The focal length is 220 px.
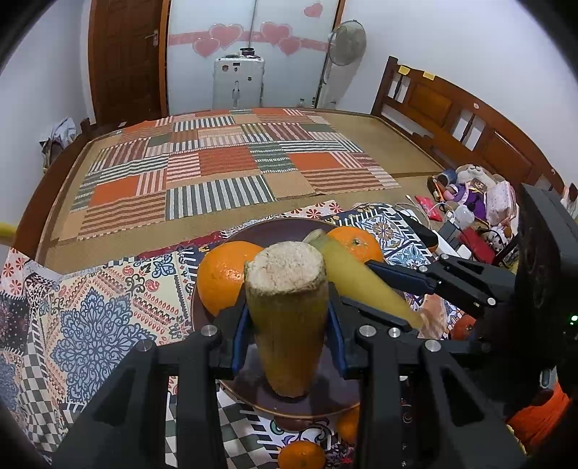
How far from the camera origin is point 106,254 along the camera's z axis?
1.280 ft

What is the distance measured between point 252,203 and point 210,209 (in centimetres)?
11.0

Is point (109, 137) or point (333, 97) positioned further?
point (333, 97)

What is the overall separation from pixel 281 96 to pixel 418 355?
2.227 metres

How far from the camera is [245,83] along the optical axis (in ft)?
4.315

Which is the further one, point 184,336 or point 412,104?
point 412,104

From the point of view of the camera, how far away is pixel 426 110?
3.425ft

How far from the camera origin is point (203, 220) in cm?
50.7

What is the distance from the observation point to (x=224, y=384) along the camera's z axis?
0.413 ft

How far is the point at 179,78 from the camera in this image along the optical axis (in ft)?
4.422

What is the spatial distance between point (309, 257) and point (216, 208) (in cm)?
49.3

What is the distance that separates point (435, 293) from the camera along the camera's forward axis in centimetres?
13.6

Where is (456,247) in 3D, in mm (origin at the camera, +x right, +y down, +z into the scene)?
(481, 44, 506)

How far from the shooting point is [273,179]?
0.653m

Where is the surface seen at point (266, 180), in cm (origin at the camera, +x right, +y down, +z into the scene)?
(-6.9, -15.2, 64.1)

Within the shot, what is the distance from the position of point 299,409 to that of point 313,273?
118 millimetres

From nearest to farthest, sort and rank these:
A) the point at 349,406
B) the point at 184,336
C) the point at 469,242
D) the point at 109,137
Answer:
the point at 349,406 < the point at 184,336 < the point at 469,242 < the point at 109,137

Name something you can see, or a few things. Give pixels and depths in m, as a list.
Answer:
- plate (202,318): 0.160 m
